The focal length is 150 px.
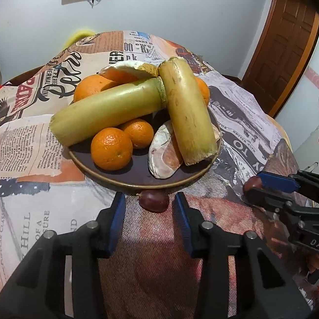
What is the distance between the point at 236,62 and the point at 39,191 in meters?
2.409

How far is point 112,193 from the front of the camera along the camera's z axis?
125mm

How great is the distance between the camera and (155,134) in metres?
0.148

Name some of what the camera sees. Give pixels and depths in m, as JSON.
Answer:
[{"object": "oranges", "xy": [111, 148], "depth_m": 0.114}, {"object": "plate", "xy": [140, 180], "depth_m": 0.127}]

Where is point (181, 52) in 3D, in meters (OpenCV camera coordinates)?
(0.088, -0.398, 0.453)

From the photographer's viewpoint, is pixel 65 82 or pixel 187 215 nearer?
pixel 187 215

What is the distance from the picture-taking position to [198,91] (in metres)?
0.128

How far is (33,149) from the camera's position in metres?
0.126

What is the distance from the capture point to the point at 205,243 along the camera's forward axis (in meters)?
0.067

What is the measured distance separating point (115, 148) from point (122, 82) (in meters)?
0.068

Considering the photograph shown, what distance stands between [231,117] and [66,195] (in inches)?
10.04

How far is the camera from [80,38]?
0.816 metres

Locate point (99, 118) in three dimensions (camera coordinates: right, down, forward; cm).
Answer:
(-5.0, -3.4, 11.5)

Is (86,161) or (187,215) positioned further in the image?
(86,161)

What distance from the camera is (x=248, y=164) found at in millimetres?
170

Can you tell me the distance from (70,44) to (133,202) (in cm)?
141.4

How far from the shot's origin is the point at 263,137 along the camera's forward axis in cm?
23.2
